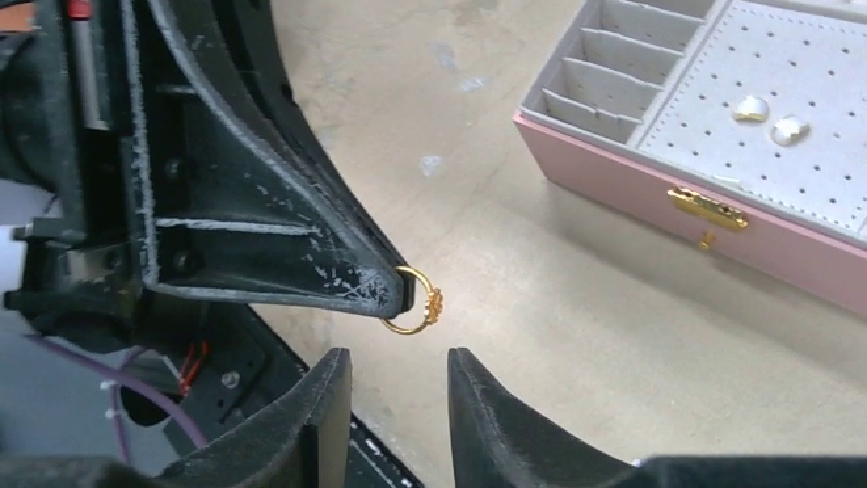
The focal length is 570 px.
- Please tell me the depth of the box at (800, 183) as seen from the camera. (in centimeters)
- The depth is 24.9 centimetres.
- Should the end effector go left or right so it's aligned with the box?
- I'm going with right.
